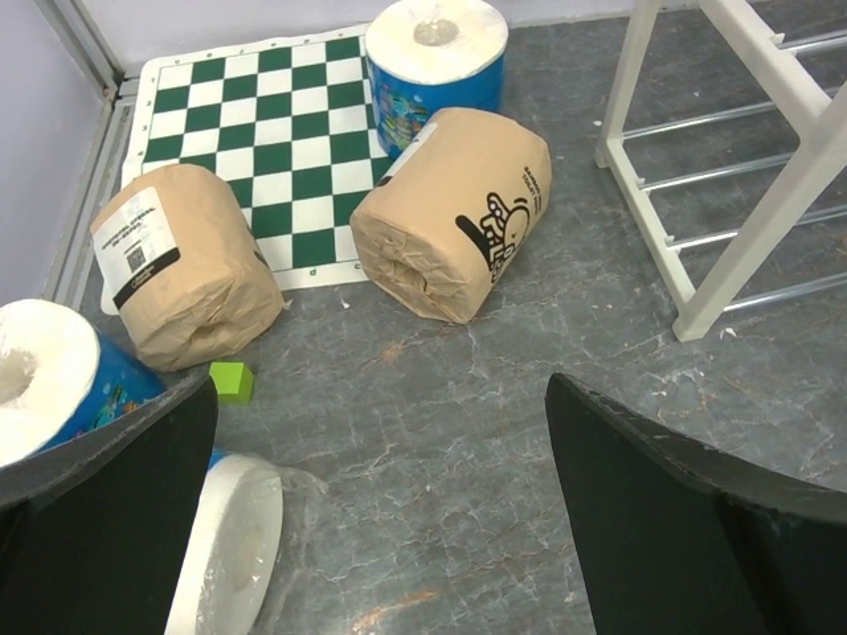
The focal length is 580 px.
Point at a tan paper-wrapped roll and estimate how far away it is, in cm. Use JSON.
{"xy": [444, 221], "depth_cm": 36.3}
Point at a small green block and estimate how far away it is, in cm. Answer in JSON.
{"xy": [233, 377], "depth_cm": 41.0}
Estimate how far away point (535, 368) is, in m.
0.414
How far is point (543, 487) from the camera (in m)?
0.374
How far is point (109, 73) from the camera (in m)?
0.655
